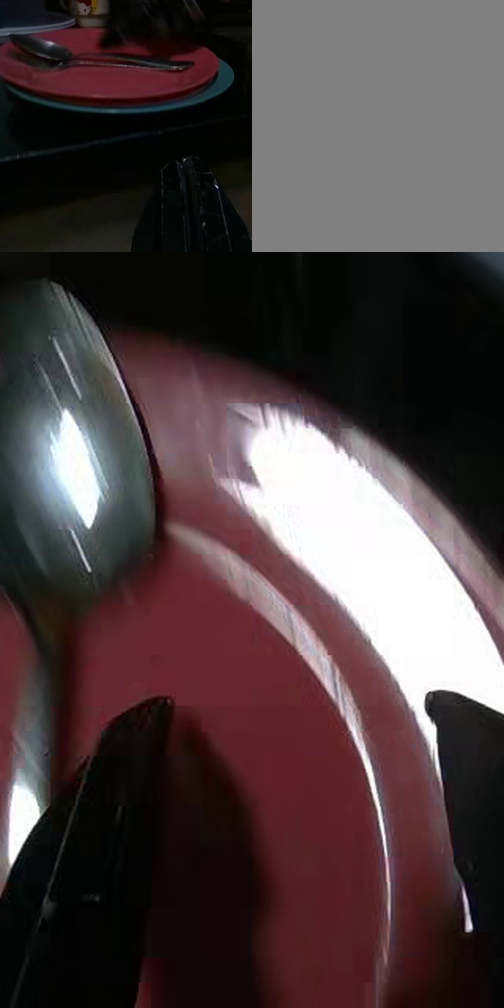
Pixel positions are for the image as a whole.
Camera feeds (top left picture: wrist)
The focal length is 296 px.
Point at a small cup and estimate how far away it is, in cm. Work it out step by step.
Location: (85, 1)
Edge pixels: (69, 3), (109, 3)
Apparent span = 109 - 69 = 40 px
Actual span ~ 7.6 cm
Distance = focal length * actual span / apparent span = 296 * 7.6 / 40 = 56.2 cm
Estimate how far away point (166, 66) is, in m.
0.293
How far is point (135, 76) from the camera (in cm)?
27.6
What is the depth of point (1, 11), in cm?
45.9
